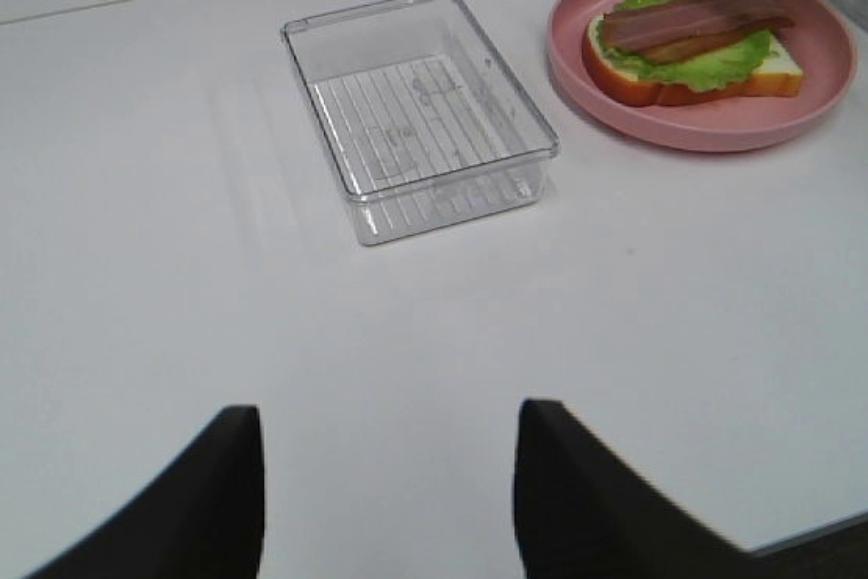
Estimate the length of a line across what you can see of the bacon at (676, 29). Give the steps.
True size ≈ 13.0 cm
Endpoints: (605, 44), (782, 8)
Size in the image = sqrt((782 - 605)^2 + (44 - 8)^2) = 181 px
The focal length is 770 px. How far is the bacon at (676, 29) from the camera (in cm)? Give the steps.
Depth = focal length * true size / size in the image = 770 * 13.0 / 181 = 55.3 cm
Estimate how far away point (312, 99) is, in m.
0.505
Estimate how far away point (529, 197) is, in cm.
49.2
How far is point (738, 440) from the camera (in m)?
0.382
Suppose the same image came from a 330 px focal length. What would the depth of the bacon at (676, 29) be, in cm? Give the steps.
Depth = focal length * true size / size in the image = 330 * 13.0 / 181 = 23.7 cm
